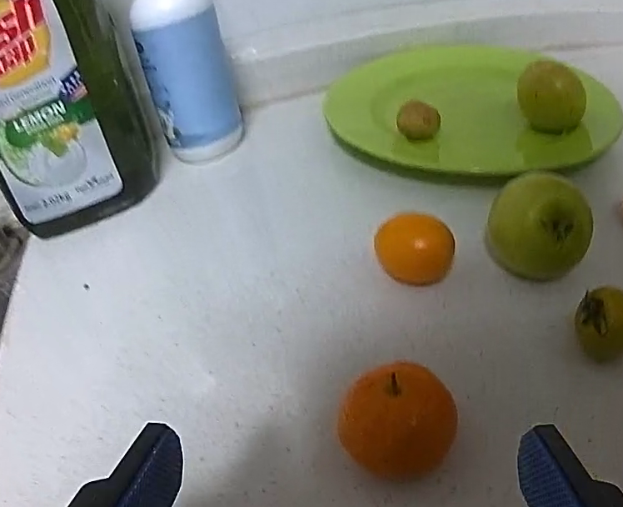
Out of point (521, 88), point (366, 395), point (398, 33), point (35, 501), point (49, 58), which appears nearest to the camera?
point (366, 395)

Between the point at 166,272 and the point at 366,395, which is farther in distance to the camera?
the point at 166,272

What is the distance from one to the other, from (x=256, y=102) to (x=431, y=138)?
174mm

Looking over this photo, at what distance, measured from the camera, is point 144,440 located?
0.102 meters

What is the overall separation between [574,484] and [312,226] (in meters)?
0.227

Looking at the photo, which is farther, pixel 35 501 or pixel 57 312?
pixel 57 312

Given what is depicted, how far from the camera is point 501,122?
0.345 meters

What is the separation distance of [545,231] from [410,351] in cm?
8.0

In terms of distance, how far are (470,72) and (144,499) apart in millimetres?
419

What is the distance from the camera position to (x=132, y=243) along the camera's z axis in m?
0.314

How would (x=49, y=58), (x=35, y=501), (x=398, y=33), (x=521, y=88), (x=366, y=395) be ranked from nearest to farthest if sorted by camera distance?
1. (x=366, y=395)
2. (x=35, y=501)
3. (x=49, y=58)
4. (x=521, y=88)
5. (x=398, y=33)

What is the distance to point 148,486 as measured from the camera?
9.2 centimetres

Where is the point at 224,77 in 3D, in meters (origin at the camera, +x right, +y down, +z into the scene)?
(-0.064, -0.127, 0.350)

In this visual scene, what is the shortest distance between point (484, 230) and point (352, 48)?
24.3 centimetres

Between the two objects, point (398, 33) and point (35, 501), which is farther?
point (398, 33)

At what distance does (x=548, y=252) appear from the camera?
20.8cm

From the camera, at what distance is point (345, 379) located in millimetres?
208

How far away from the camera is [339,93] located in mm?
384

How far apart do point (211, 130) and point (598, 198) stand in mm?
265

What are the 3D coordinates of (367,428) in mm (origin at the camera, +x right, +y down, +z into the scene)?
(18, 56, 156)

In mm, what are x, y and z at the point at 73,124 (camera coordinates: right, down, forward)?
(-151, -83, 294)

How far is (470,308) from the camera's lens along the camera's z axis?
22.5 centimetres

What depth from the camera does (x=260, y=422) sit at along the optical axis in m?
0.199
